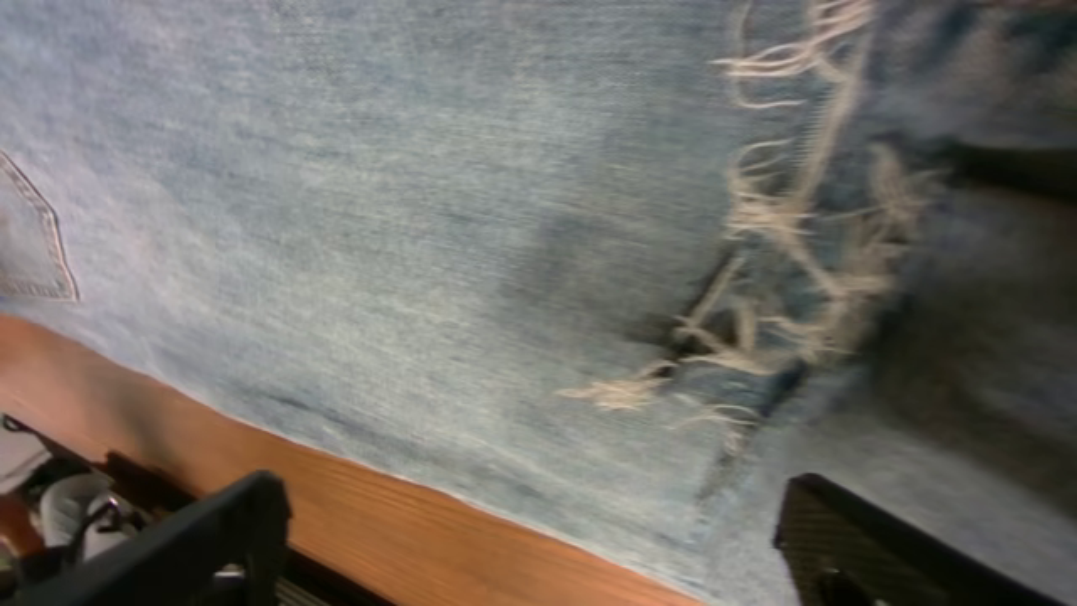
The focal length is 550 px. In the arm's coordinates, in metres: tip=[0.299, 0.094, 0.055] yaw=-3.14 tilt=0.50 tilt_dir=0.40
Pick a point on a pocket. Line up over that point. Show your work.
Pocket: pixel (36, 275)
Where the gripper would land: (640, 318)
Gap right in the image ≈ -0.365 m
Gap up in the image ≈ -0.092 m, ignoring height (the point only appears above the landing spot because of the viewpoint)
Image right, in the arm's axes = (cos(yaw), sin(yaw)) = (cos(-3.14), sin(-3.14)) = (-1.000, -0.002)
Image up, in the arm's axes = (-sin(yaw), cos(yaw)) = (0.002, -1.000)
Move = gap right × image right + gap up × image up = -0.365 × (-1.000, -0.002) + (-0.092) × (0.002, -1.000) = (0.365, 0.093) m
Target = tip + move = (0.299, 0.094) + (0.365, 0.093) = (0.664, 0.187) m
Distance to move = √(0.365² + 0.093²) = 0.377 m
Already lined up (within 0.02 m)? 0.377 ≥ 0.02, so no
